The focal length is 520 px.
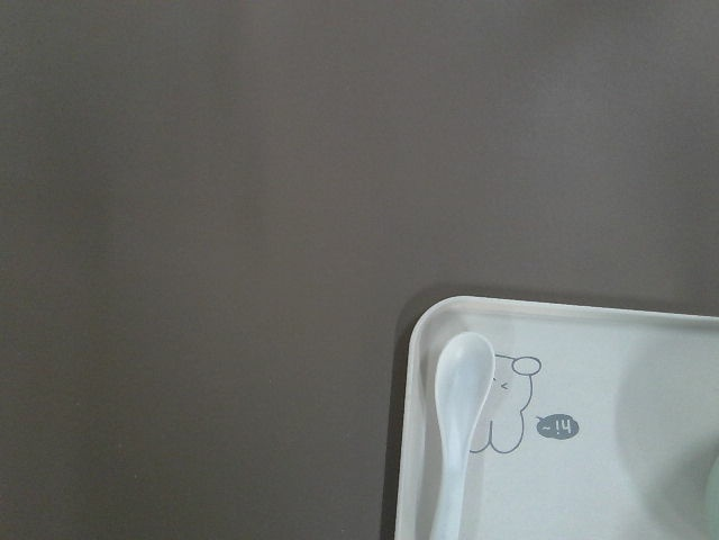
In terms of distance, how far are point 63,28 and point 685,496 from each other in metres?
0.498

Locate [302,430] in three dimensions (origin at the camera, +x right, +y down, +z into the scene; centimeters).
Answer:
(-3.6, 9.7, 32.4)

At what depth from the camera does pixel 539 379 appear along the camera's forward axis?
339mm

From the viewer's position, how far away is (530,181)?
34.3cm

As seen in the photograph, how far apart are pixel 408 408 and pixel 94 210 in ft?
0.743

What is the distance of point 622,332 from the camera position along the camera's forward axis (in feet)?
1.131

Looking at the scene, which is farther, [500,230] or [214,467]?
[500,230]

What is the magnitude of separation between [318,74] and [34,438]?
28.1cm

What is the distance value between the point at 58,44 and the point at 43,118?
0.154ft

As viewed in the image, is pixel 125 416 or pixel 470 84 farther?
pixel 470 84

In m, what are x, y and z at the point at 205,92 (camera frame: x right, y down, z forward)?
(-0.097, -0.112, 0.326)

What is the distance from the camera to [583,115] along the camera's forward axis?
1.141ft

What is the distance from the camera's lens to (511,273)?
340 mm

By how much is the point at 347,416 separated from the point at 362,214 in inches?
5.02

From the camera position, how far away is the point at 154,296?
31.9 centimetres

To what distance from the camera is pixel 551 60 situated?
347mm

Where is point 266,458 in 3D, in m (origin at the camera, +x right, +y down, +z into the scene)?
(-0.057, 0.114, 0.322)

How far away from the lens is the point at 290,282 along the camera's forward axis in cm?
32.7

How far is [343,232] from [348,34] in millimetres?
127

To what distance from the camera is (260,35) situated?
330mm
